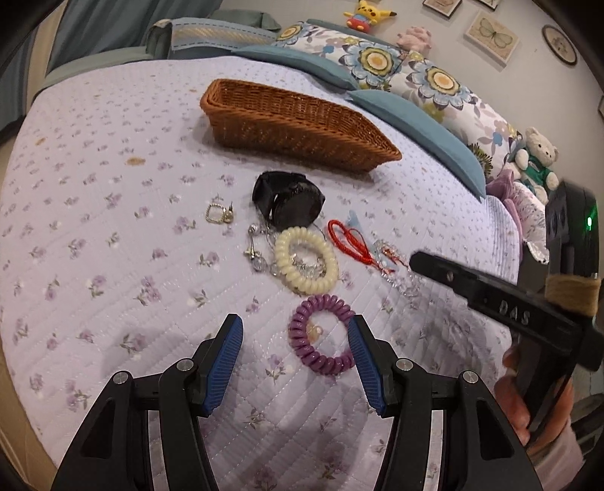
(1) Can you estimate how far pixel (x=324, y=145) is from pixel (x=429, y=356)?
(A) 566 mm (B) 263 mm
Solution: (B) 263 mm
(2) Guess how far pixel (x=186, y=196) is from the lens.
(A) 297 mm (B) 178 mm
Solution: (B) 178 mm
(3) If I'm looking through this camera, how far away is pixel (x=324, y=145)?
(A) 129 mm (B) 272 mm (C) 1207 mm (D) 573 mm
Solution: (B) 272 mm
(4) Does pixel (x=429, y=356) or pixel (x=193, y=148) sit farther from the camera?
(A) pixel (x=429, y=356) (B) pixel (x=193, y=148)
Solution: (B) pixel (x=193, y=148)
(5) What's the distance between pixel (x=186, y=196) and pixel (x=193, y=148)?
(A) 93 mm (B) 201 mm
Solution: (A) 93 mm
